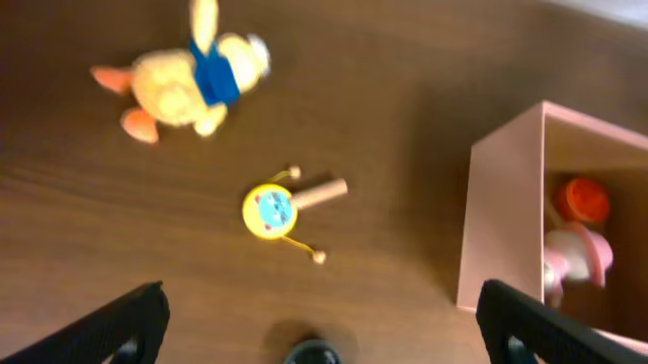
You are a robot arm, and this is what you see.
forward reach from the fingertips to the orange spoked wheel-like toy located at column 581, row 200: 0.255 meters
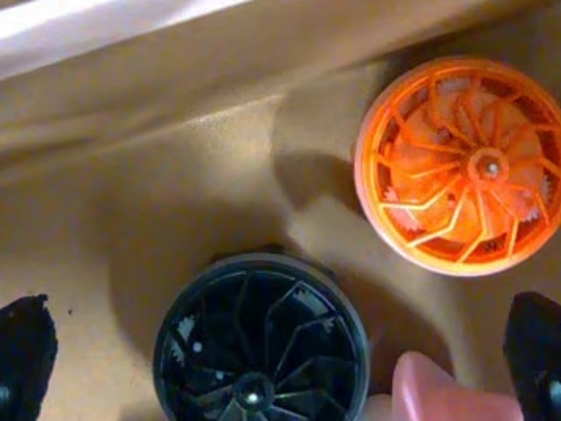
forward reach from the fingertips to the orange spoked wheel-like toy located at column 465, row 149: 0.037 meters
